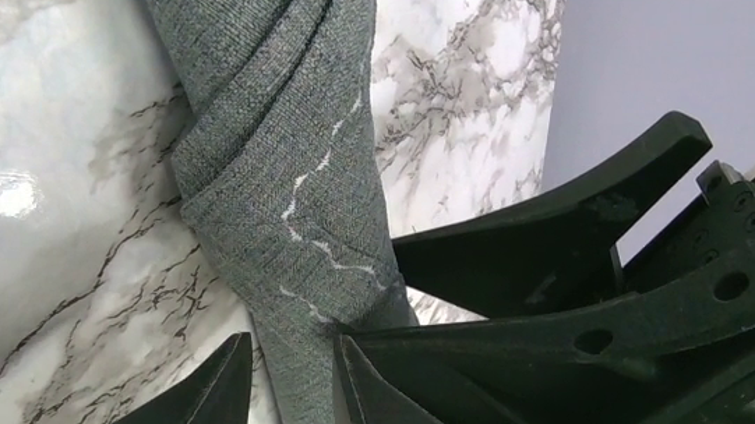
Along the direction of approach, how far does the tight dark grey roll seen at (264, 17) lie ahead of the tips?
2.2 in
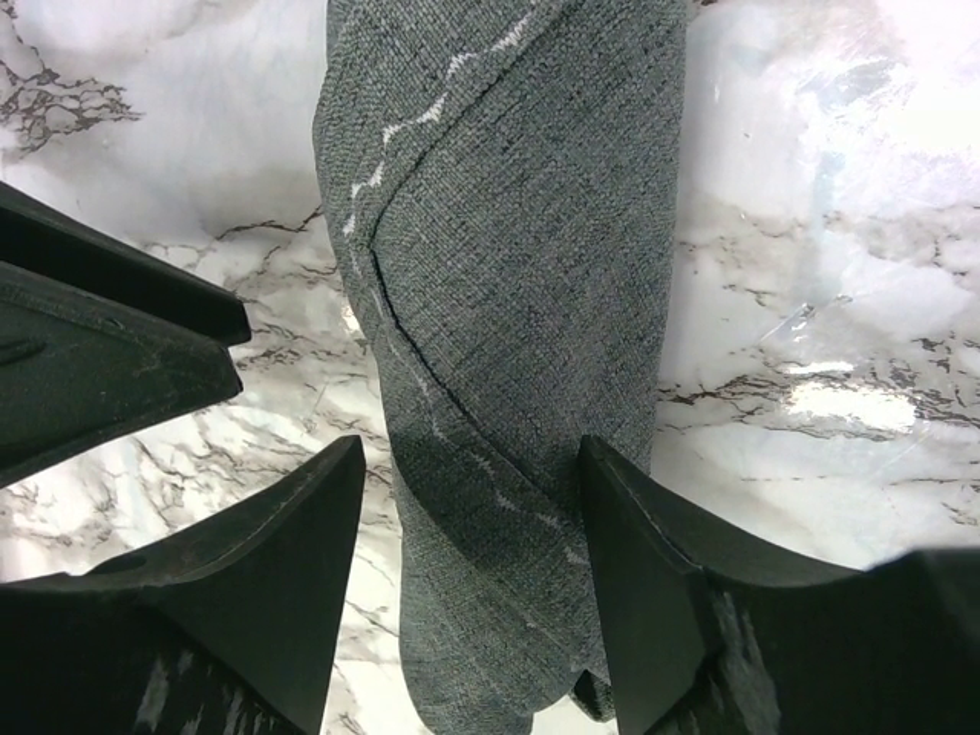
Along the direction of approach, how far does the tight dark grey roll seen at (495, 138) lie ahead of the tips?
1.0 in
